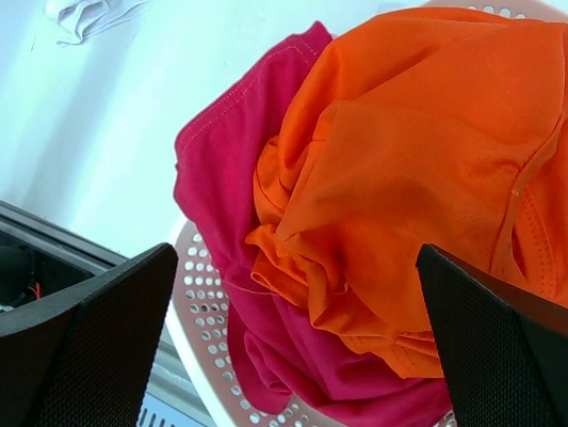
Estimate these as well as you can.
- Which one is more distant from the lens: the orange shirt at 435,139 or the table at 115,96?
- the table
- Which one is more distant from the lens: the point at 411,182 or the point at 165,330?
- the point at 165,330
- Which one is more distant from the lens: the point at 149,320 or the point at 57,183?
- the point at 57,183
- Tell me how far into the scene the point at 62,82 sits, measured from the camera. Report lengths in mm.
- 543 millimetres
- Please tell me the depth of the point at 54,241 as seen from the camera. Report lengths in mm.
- 485 millimetres
